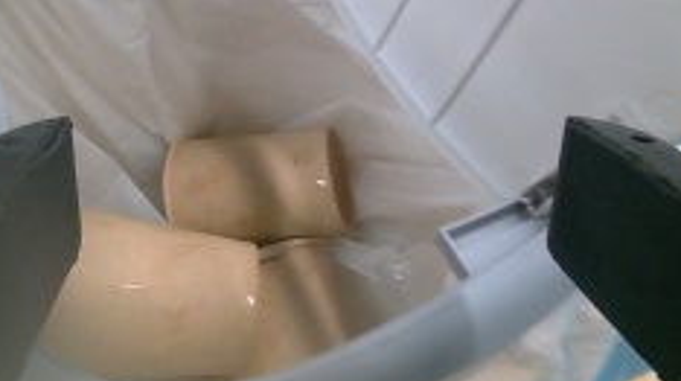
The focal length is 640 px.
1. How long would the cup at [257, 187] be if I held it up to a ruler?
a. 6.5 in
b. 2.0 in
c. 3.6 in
c
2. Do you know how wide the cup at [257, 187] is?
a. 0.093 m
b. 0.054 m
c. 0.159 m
b
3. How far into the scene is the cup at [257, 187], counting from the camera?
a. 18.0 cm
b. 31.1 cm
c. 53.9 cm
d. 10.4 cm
b
